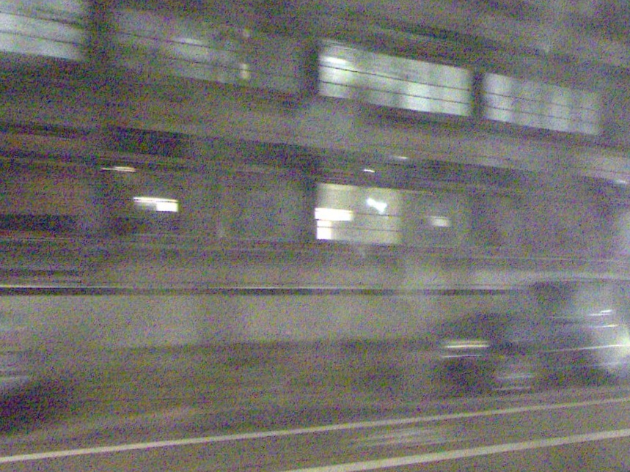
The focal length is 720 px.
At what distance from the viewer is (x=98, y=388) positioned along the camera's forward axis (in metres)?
8.15

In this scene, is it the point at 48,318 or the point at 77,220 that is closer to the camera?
the point at 48,318

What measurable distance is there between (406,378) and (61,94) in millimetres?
14040

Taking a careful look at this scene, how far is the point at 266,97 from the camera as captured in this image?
2134 cm

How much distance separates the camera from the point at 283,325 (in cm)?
1308

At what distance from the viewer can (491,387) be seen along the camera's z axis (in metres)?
9.05

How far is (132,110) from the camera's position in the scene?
2112 cm

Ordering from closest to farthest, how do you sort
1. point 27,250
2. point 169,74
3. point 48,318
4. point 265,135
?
point 169,74, point 48,318, point 27,250, point 265,135

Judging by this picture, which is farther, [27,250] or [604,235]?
[604,235]

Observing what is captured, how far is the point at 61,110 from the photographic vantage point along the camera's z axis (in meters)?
20.9

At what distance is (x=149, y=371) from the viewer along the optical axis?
8.15 meters

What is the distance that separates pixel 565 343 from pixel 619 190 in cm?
1923

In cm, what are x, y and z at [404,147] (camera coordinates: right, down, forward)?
(292, -276, 2349)

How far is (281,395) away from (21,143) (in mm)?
13153

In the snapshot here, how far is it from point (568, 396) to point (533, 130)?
16096 mm

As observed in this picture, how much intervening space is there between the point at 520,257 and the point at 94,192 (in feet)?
44.7

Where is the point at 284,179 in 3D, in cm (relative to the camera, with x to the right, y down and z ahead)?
(-77, -155, 2169)

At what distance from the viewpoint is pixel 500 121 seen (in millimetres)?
23157

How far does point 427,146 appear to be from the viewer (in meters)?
23.8

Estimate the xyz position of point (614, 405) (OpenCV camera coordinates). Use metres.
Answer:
(3.55, 1.95, 8.05)

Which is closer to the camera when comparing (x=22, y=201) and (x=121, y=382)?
(x=121, y=382)

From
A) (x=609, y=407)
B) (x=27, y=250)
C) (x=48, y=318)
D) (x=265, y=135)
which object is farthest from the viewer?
(x=265, y=135)

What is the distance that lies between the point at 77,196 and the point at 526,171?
14.2 metres
